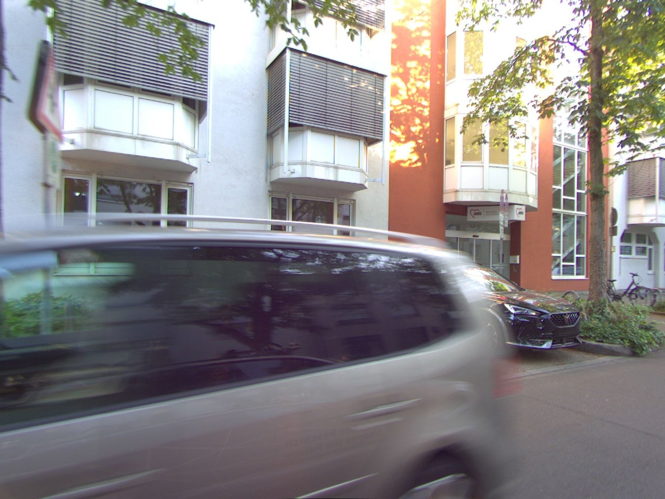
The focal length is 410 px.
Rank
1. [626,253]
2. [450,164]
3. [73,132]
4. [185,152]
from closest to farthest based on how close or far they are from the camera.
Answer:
[73,132] → [185,152] → [450,164] → [626,253]

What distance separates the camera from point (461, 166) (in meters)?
13.9

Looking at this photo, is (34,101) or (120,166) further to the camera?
(120,166)

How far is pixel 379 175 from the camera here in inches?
438

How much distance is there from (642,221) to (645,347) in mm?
16933

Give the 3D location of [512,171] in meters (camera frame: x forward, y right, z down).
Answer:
(14.21, 6.24, -2.59)

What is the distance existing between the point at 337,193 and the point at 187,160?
4478 mm

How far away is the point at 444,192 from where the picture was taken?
14.2 meters

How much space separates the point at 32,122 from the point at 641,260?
1037 inches

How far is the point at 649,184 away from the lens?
19.2 metres

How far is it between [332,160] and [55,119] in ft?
24.0

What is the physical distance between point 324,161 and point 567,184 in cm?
1644

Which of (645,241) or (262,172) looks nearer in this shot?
(262,172)

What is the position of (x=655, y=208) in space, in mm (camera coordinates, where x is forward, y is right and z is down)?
(19519, 15325, -1879)

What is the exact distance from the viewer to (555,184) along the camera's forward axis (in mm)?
18078

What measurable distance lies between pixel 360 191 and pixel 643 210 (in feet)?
51.8

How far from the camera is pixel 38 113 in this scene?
321 centimetres

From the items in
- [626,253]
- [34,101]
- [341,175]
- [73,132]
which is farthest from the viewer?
[626,253]

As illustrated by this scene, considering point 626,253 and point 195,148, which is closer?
point 195,148

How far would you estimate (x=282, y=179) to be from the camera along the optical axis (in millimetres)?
11022

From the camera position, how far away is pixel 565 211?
18.4 metres

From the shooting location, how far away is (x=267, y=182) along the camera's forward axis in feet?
35.7

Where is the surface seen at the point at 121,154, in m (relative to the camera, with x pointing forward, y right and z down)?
(8.42, -4.35, -1.89)
